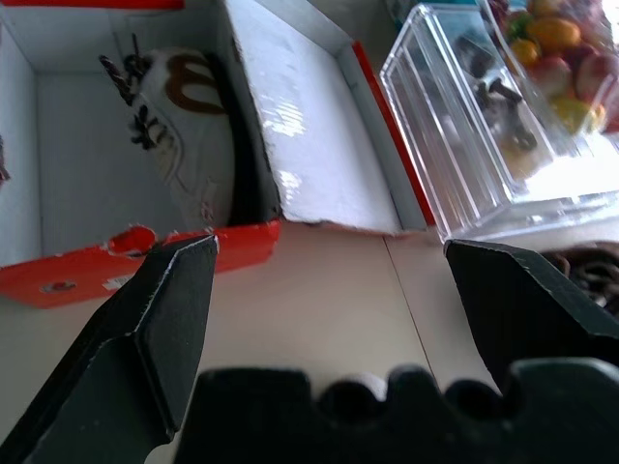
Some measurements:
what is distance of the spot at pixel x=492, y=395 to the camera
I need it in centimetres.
5.4 cm
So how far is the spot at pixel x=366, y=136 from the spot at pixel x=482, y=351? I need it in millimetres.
250 mm
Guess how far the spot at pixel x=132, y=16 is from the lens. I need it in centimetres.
23.4 cm
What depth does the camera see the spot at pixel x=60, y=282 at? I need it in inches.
6.9 in
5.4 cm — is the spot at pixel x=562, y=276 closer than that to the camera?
No
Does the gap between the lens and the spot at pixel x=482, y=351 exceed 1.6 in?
Yes
